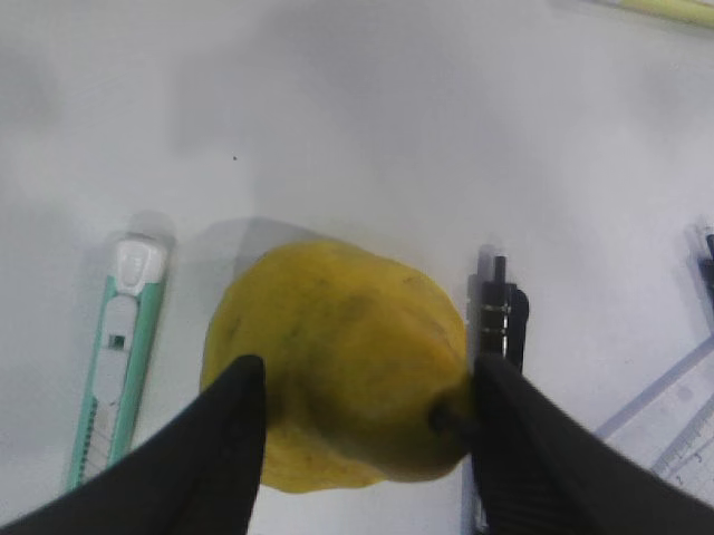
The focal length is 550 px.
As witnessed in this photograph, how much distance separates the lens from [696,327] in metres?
0.197

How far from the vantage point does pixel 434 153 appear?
18.8cm

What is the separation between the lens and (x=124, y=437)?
17.5 cm

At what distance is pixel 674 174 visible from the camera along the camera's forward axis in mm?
195

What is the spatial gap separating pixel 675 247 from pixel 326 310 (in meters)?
0.142

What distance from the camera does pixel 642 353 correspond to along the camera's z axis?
19.5cm

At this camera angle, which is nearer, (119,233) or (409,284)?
(409,284)

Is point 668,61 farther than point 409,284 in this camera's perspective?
Yes

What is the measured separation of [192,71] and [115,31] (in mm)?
27

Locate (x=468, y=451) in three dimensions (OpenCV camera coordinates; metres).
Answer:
(0.020, 0.038, 0.102)

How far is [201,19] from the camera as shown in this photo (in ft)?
0.591

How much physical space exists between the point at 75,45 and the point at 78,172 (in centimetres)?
4.0

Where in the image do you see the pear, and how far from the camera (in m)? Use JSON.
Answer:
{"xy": [335, 346], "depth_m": 0.112}

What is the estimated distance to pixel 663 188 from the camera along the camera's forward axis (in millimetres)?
195

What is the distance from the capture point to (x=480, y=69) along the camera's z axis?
18.9 centimetres

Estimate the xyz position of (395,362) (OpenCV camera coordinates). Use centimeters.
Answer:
(0.7, 2.2, 10.5)

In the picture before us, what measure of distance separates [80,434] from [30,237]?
64mm

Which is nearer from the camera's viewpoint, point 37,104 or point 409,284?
point 409,284
